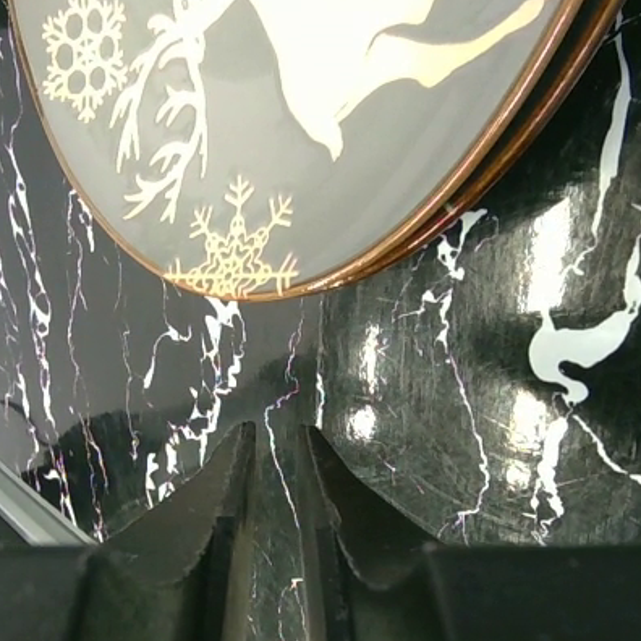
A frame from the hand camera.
whats the distance gripper tips -> the brown deer plate near (266,122)
Give it in centimeters. Round it. -> 8
